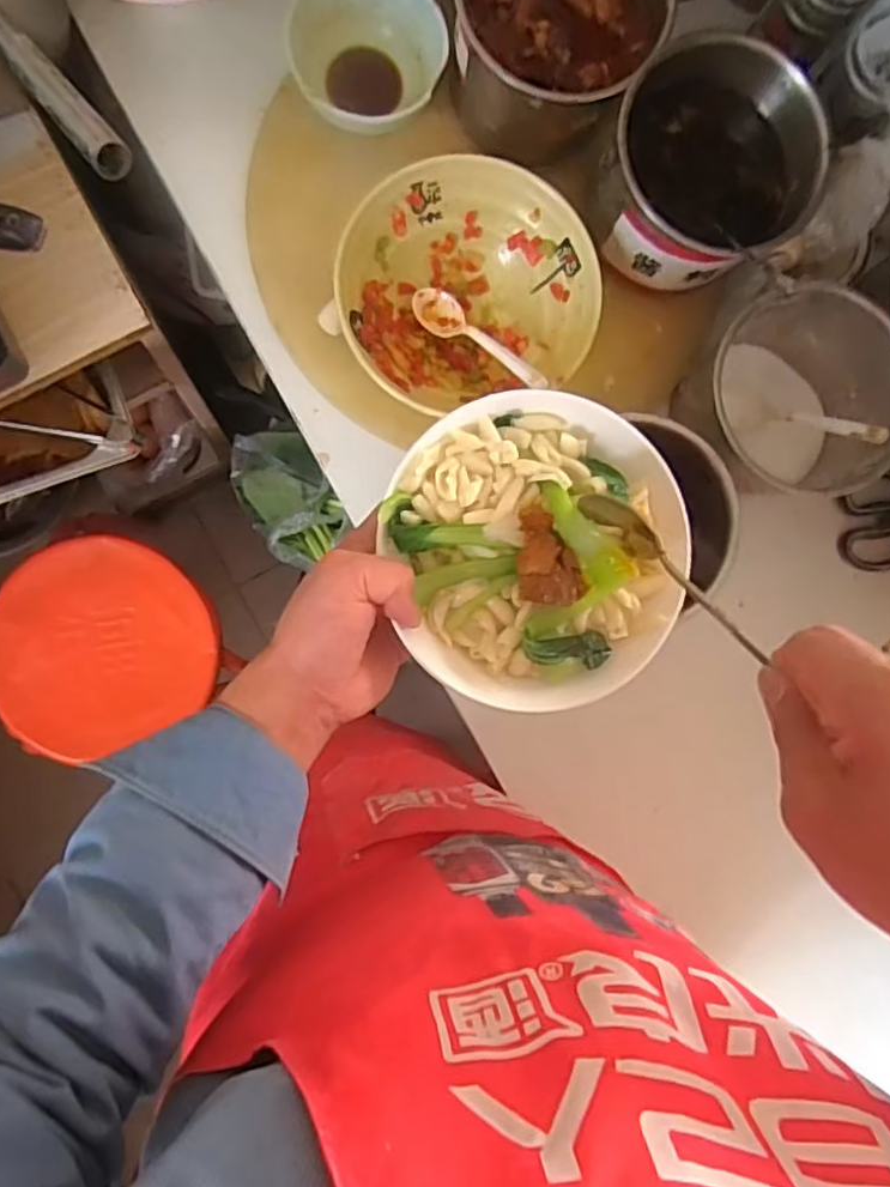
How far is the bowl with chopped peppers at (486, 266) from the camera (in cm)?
55.8
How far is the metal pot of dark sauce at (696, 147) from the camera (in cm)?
53.8
